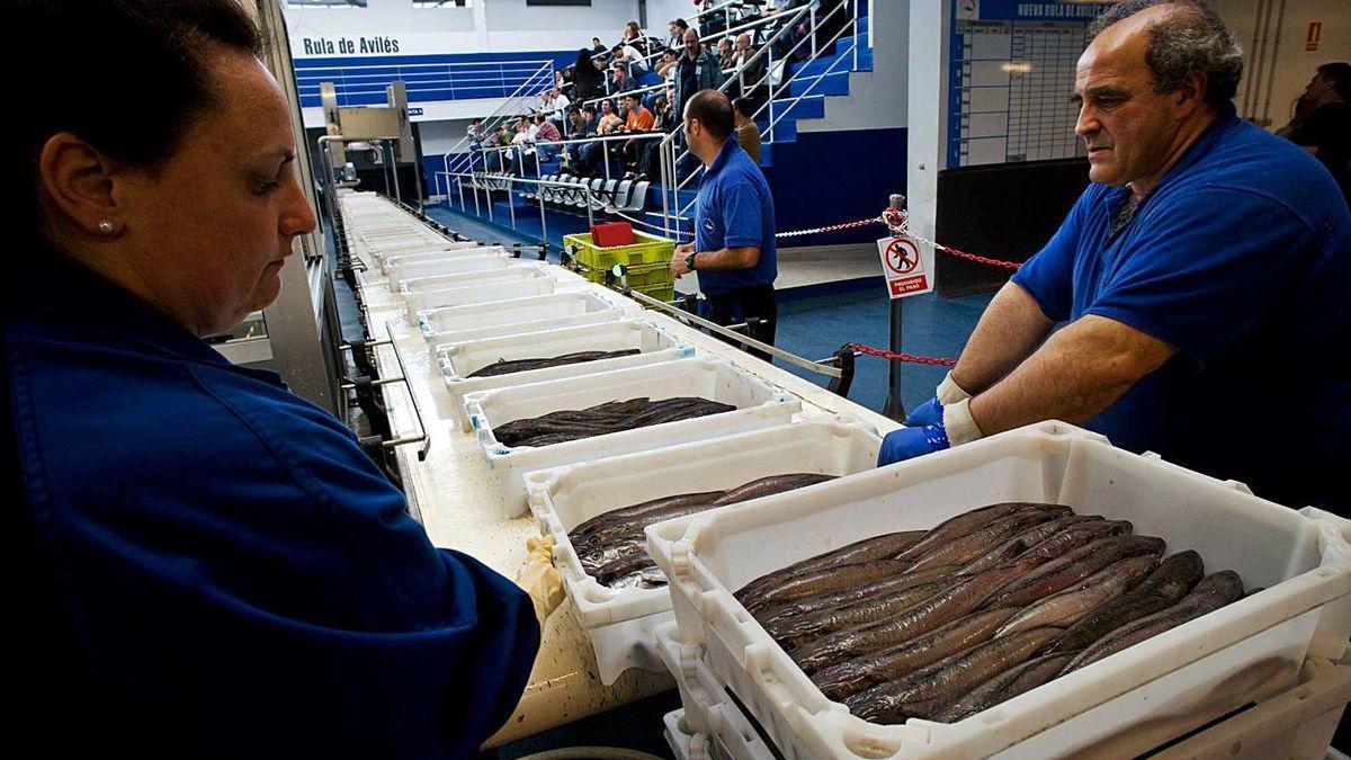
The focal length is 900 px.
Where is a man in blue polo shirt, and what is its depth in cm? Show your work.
Pixel: (728, 222)
Edges: (707, 89), (755, 355)
Apparent size = √((755 - 707)² + (355 - 89)²) = 270 px
True size ≈ 117.9 cm
Depth = focal length × true size / apparent size = 900 × 117.9 / 270 = 393.0 cm
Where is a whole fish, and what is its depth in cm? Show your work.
Pixel: (905, 619)
Edges: (799, 665), (1029, 565)
Apparent size = √((1029 - 799)² + (665 - 565)²) = 251 px
True size ≈ 39.7 cm
Depth = focal length × true size / apparent size = 900 × 39.7 / 251 = 142.4 cm
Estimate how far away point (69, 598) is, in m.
1.01
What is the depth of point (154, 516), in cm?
103.1
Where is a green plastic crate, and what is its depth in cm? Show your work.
Pixel: (620, 251)
Edges: (565, 249), (674, 250)
Apparent size = √((674 - 565)² + (250 - 249)²) = 109 px
True size ≈ 55.0 cm
Depth = focal length × true size / apparent size = 900 × 55.0 / 109 = 454.1 cm
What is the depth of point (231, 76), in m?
1.14
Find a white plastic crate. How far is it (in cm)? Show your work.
Pixel: (669, 477)
Edges: (563, 580), (864, 423)
Apparent size = √((864 - 563)² + (580 - 423)²) = 339 px
True size ≈ 71.3 cm
Depth = focal length × true size / apparent size = 900 × 71.3 / 339 = 189.3 cm
